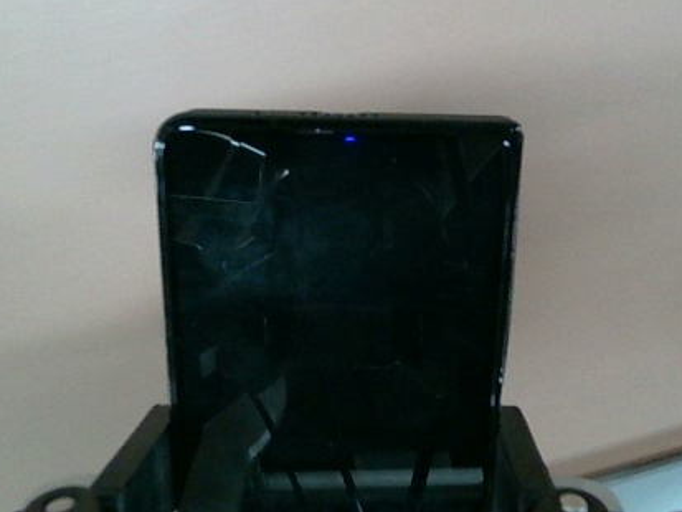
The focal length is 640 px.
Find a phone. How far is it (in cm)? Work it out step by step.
Pixel: (339, 246)
Edge pixels: (169, 344), (504, 344)
Size in the image = 504 - 169 = 335 px
Actual size ≈ 7.4 cm
Depth = focal length × actual size / size in the image = 640 × 7.4 / 335 = 14.1 cm
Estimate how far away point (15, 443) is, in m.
0.313
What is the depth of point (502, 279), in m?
0.139
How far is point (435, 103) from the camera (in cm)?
30.0
